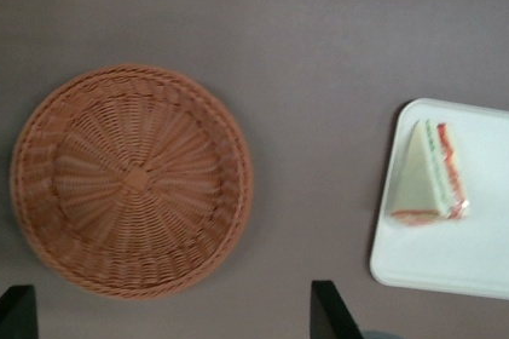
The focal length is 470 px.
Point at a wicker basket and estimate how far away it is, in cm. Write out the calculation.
Pixel: (133, 171)
Opposite edges: (11, 182), (252, 182)
Apparent span = 252 - 11 = 241 px
Actual span ≈ 29.2 cm
Depth = focal length · actual span / apparent span = 470 · 29.2 / 241 = 56.9 cm
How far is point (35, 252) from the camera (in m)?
0.58
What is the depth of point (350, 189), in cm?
65.2
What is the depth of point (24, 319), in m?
0.13
